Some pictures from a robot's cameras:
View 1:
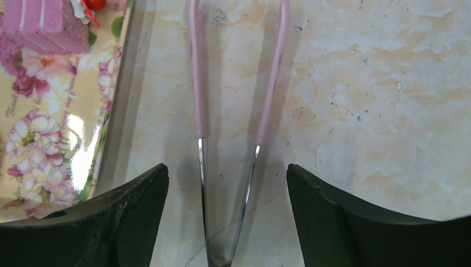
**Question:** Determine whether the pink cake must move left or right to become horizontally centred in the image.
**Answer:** right

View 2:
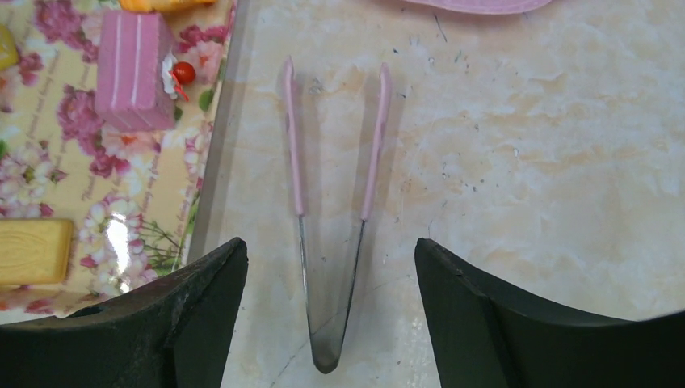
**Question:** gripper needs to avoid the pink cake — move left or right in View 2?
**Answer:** right

